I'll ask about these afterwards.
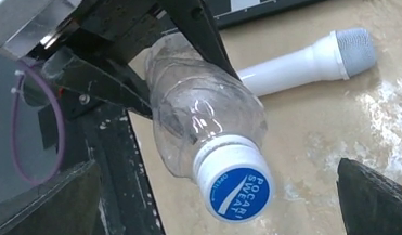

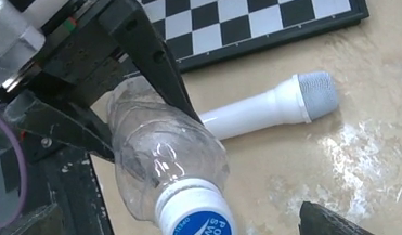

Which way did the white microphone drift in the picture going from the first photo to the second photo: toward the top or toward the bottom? toward the bottom
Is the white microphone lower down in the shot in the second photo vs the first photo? yes
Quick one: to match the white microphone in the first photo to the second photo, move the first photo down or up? down
